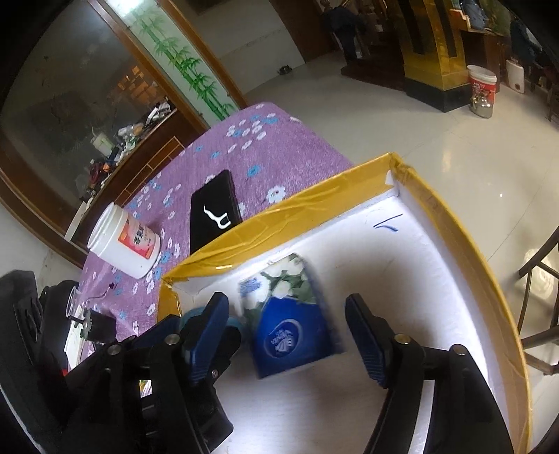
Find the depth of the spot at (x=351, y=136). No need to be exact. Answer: About 56 in from the camera.
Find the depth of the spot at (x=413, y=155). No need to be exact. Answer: About 42 in from the camera.
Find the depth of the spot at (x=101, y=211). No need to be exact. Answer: About 36 in from the camera.
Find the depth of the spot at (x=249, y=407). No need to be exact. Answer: About 5 in from the camera.
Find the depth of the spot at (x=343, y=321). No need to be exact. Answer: About 5 in from the camera.
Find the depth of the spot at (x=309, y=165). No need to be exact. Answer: About 9 in from the camera.
